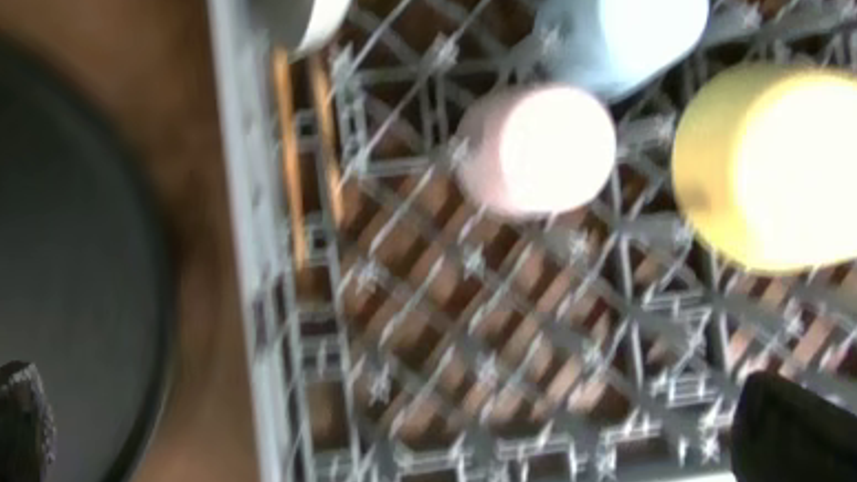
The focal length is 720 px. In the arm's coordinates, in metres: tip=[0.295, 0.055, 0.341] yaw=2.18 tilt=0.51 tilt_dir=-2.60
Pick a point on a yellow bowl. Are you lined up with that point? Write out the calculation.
Yellow bowl: pixel (794, 153)
Spot straight below the gripper: (367, 246)
Offset right in the picture ≈ 0.216 m
Offset up in the picture ≈ 0.052 m
Picture right, in the arm's axes = (cos(yaw), sin(yaw)) = (cos(2.18), sin(2.18)) = (-0.572, 0.820)
Picture up, in the arm's axes = (-sin(yaw), cos(yaw)) = (-0.820, -0.572)
Move = offset right · picture right + offset up · picture up = 0.216 · (-0.572, 0.820) + 0.052 · (-0.820, -0.572) = (-0.166, 0.147) m
Target = tip + move = (0.295, 0.055) + (-0.166, 0.147) = (0.129, 0.202) m
Length of the move = √((-0.166)² + 0.147²) = 0.222 m
Lined up (within 0.02 m)? 0.222 ≥ 0.02, so no
